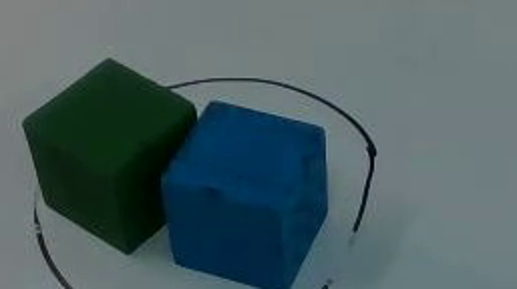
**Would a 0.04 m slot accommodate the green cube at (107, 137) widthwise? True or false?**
False

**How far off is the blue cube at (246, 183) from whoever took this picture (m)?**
0.458 m

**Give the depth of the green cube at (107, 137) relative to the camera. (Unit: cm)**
48.0 cm

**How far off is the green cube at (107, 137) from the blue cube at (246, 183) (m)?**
0.063 m

